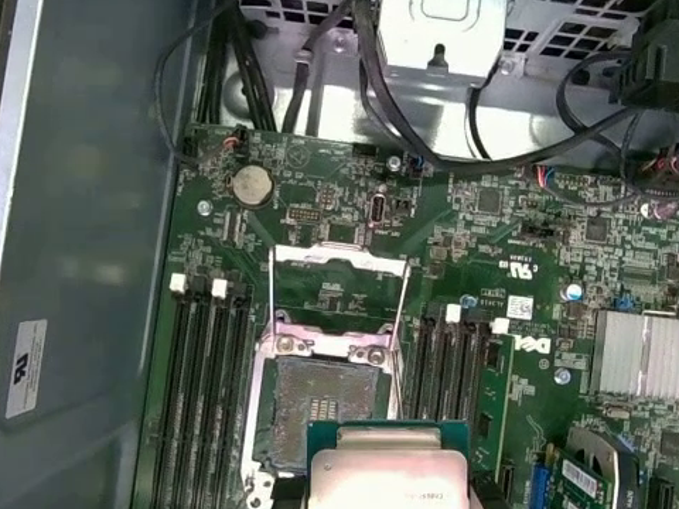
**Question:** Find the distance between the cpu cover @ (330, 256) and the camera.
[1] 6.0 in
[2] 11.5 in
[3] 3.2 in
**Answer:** [2] 11.5 in

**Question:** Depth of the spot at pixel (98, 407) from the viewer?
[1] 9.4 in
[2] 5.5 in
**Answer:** [1] 9.4 in

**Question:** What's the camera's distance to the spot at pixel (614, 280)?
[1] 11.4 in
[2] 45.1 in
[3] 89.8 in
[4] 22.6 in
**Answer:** [1] 11.4 in

